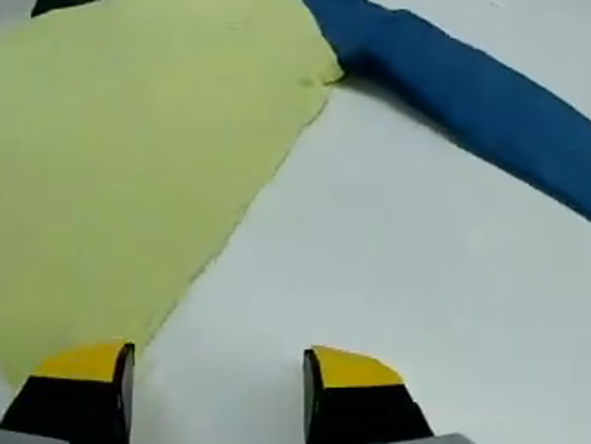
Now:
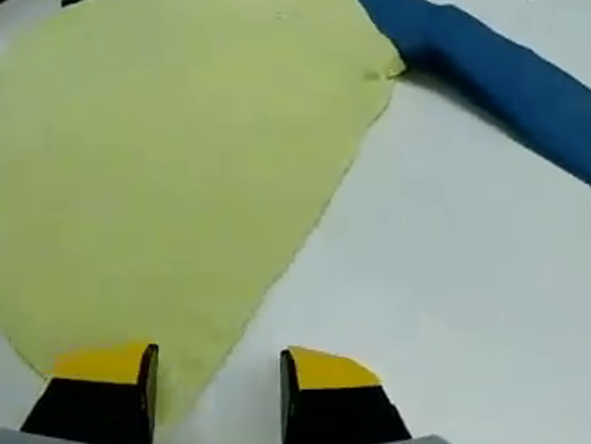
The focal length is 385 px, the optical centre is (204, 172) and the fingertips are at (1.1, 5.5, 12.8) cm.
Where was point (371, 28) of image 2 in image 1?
[317, 35]
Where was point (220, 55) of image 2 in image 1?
[170, 65]
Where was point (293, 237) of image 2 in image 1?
[214, 237]
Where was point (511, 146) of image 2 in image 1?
[447, 148]
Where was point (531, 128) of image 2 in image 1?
[470, 130]
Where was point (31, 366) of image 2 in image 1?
out of view
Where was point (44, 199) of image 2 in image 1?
[6, 203]
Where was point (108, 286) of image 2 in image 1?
[60, 288]
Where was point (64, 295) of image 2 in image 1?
[21, 297]
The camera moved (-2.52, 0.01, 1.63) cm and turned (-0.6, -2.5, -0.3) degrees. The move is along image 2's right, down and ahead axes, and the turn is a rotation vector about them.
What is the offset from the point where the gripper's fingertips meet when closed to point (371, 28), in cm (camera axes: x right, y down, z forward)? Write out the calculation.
Match in image 1: (317, 35)
Lens distortion: too large to triangulate
Estimated depth: about 25.9 cm
Right of the camera: about 12.8 cm
Down from the camera: about -11.0 cm
From the fingertips = (right, down, depth) - fingertips = (12.8, -11.0, 25.9) - (1.1, 5.5, 12.8) = (11.7, -16.5, 13.1) cm
Between the fingers? no
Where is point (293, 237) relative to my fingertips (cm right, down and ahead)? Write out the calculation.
Match in image 1: (214, 237)
Lens distortion: small
Corrected for the turn = (214, 237) rotated by (0.6, 2.5, 0.3) degrees = (230, 233)
Shift in x = 230 - 293 = -63 px
Pixels from centre = 230 - 204 = 26 px
Depth = (focal length * move right - pixels from centre * move ahead) / shift = (385 * (-2.52) - 26 * 1.63) / (-63) = (-970.2 - 42.38) / (-63) = -1012.58 / (-63) = 16.1 cm
Right of the camera = (x - centre x) * depth / focal length = (293 - 204) * 16.1 / 385 = 3.7 cm
Down from the camera = (y - centre y) * depth / focal length = (237 - 172) * 16.1 / 385 = 2.7 cm
From the fingertips = (right, down, depth) - fingertips = (3.7, 2.7, 16.1) - (1.1, 5.5, 12.8) = (2.6, -2.8, 3.3) cm
Between the fingers? no
